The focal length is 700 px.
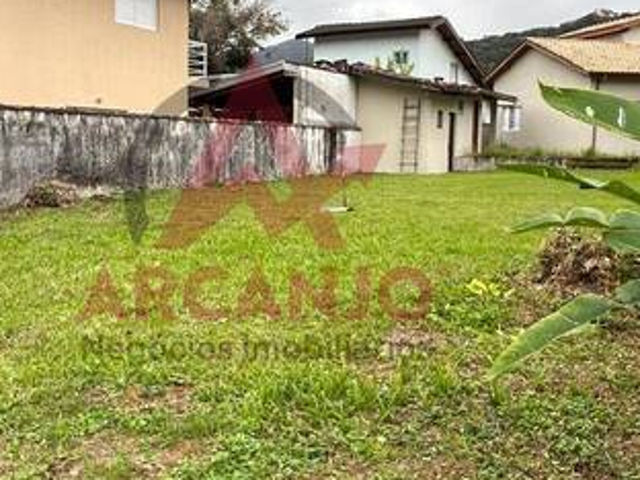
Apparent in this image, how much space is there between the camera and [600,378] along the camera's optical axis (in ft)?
12.5

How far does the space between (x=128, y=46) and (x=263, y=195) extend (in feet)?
16.5

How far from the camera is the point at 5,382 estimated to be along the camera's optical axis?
12.0ft

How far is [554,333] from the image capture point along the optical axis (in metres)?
1.63

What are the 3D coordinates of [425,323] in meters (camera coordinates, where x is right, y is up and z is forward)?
(0.70, -0.56, 4.86)

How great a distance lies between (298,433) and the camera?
3.15m

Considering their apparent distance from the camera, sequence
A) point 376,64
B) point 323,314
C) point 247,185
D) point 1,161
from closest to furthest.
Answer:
point 323,314 < point 1,161 < point 247,185 < point 376,64

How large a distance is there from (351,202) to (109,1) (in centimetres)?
696

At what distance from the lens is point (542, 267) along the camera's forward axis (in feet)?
19.5

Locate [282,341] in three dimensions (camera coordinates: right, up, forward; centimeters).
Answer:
(-25, -64, 442)

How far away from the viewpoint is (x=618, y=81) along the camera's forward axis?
1066 inches

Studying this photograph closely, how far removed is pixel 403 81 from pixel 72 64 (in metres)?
10.9

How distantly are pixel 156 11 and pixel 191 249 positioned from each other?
1005 cm

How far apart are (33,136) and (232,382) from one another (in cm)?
871

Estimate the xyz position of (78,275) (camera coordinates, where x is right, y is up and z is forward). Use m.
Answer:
(-2.23, -0.33, 6.23)

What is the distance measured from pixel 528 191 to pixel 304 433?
45.9ft

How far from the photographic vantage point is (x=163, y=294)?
5674mm

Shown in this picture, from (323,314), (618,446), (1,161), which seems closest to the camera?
(618,446)

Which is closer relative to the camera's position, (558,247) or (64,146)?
(558,247)

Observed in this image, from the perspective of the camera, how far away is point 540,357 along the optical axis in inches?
162

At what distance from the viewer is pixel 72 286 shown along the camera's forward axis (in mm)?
5854

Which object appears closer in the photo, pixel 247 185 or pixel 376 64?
pixel 247 185

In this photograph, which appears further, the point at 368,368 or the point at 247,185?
the point at 247,185
